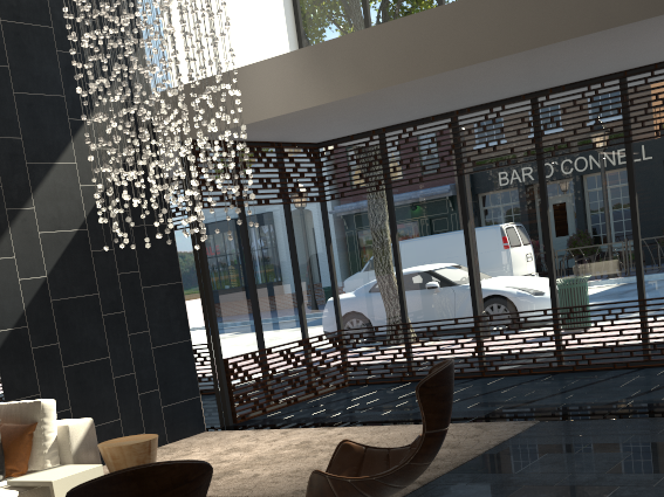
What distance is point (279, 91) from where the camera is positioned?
9351mm

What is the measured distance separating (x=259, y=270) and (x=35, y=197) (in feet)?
9.87

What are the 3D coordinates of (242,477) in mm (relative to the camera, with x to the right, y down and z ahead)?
(-643, 1652, 7159)

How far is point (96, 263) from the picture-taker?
8.81 m

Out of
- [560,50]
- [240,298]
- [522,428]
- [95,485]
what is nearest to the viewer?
[95,485]

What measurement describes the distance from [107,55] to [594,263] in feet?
16.6

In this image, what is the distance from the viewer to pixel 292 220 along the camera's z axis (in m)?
11.3

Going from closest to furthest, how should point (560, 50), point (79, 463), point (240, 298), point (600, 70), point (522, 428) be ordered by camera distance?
point (79, 463)
point (522, 428)
point (560, 50)
point (600, 70)
point (240, 298)

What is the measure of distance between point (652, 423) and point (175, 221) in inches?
189

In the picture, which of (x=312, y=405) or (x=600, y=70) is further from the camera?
(x=312, y=405)

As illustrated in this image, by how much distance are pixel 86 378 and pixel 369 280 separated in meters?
4.12

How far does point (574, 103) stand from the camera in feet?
33.7

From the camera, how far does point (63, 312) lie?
841cm

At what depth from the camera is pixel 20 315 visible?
8018 millimetres

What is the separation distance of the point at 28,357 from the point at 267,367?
310 centimetres

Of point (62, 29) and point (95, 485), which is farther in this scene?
point (62, 29)

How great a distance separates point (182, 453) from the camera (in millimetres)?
8599

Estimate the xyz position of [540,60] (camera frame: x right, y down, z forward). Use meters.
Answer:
(1.66, -1.47, 8.67)

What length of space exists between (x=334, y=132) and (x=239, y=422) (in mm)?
3303

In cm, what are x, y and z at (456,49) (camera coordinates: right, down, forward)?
(96, -152, 844)

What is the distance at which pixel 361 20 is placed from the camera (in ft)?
37.9

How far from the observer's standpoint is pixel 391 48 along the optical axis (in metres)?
8.74

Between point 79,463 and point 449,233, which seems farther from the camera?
point 449,233
